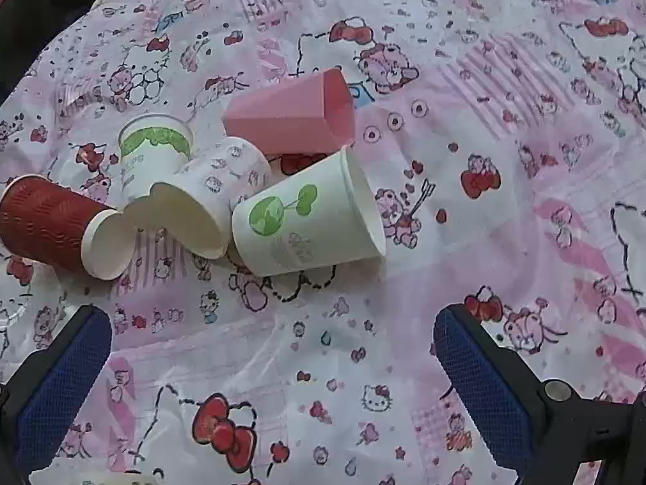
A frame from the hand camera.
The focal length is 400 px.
Q: i wonder if the pink cup located at [291, 117] is wider than 1.1 in
(yes/no)
A: Yes
Q: What's the straight distance from the green-banded cup located at [154, 152] over to the red ribbed cup located at [58, 229]?
A: Around 4.1 in
Q: So how far away from us is the red ribbed cup located at [58, 229] in this picture?
A: Around 11.5 in
Q: Whats the length of the pink cup located at [291, 117]
A: Around 4.1 in
Q: Could you estimate how far the patterned white cup located at [212, 194] is from the camera?
A: Around 9.9 in
